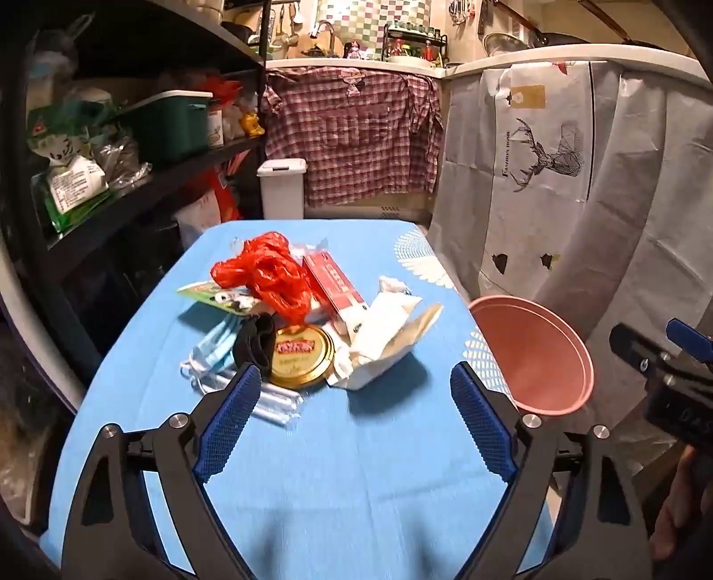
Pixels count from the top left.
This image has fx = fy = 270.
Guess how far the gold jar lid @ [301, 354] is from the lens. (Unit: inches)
10.6 in.

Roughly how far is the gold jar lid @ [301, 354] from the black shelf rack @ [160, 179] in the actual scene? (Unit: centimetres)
40.7 cm.

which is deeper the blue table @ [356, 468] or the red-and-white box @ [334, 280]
The red-and-white box.

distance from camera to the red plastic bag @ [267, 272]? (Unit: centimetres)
30.7 cm.

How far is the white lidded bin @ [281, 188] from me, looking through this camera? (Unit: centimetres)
102.1 cm.

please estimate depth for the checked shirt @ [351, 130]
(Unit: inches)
43.0 in.

